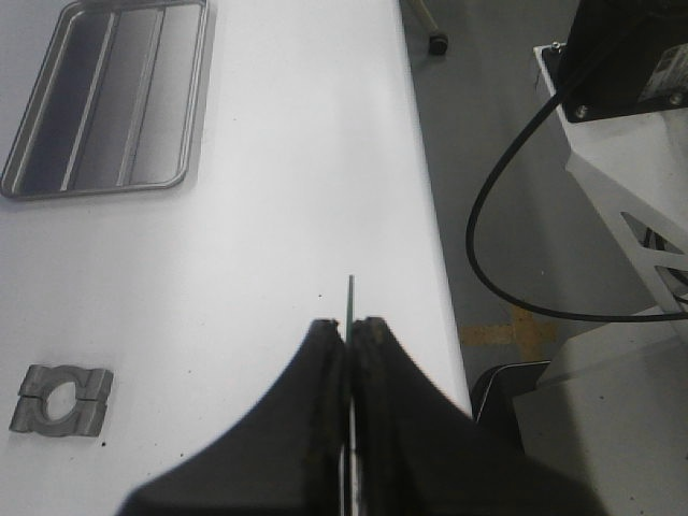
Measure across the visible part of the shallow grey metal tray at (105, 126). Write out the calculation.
Physical size ~ 14.8 cm
Edges: (34, 90), (195, 109)
Size in pixels = sqrt((195 - 34)**2 + (109 - 90)**2) = 162 px
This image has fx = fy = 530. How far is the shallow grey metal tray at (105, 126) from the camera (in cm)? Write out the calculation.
Distance from the camera = focal length * physical size / size in pixels = 530 * 14.8 / 162 = 48.4 cm
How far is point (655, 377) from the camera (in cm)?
57.5
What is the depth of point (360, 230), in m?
0.371
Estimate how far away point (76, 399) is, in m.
0.314
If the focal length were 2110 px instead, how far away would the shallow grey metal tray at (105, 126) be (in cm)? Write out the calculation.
Distance from the camera = focal length * physical size / size in pixels = 2110 * 14.8 / 162 = 192.8 cm
